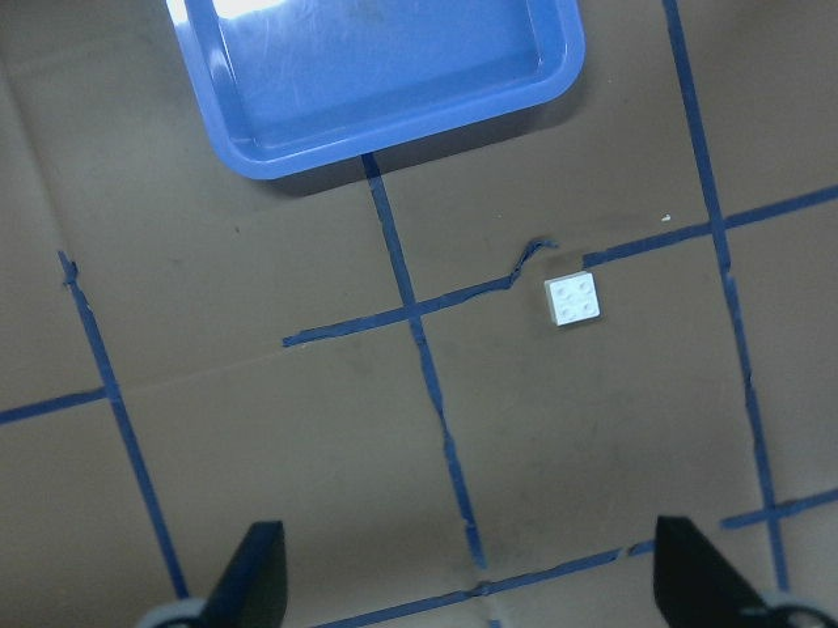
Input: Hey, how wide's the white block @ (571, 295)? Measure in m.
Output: roughly 0.04 metres
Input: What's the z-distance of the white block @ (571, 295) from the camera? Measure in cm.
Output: 44 centimetres or so.
